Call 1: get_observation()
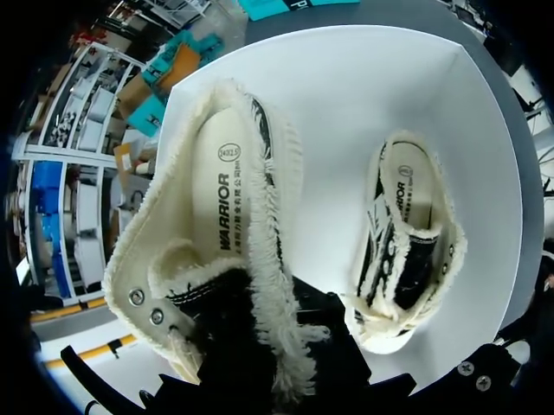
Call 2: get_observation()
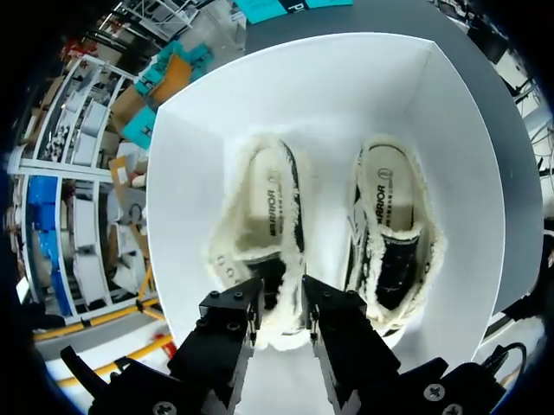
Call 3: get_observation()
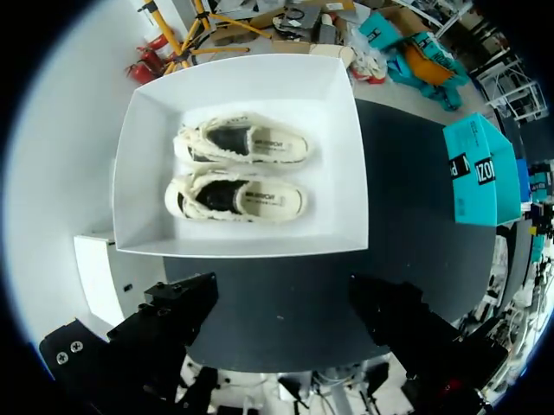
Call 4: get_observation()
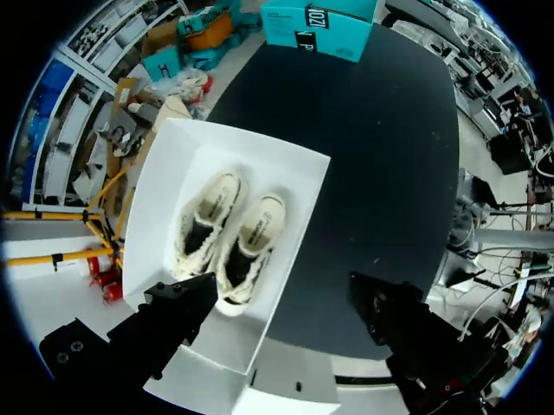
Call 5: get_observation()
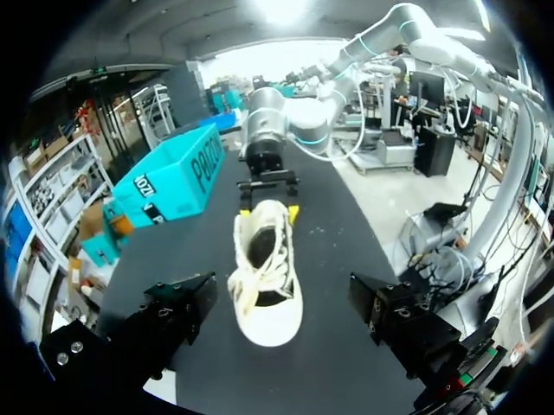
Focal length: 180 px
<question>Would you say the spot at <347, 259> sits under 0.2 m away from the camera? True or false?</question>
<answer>false</answer>
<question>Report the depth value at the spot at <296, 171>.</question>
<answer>That's 0.547 m.</answer>
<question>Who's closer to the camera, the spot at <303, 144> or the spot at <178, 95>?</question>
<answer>The spot at <303, 144> is in front.</answer>
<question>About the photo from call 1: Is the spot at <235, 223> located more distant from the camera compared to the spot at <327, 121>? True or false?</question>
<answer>false</answer>
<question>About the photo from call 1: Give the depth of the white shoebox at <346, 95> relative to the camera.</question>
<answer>Its depth is about 0.213 m.</answer>
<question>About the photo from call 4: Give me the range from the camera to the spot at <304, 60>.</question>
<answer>I'd estimate 0.377 m.</answer>
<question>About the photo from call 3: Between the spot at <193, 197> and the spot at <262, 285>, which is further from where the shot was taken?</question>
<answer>The spot at <262, 285>, I'd say.</answer>
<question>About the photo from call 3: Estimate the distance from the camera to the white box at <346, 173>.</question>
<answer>Approximately 0.268 m.</answer>
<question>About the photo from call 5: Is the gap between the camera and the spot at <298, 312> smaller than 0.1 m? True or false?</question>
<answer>false</answer>
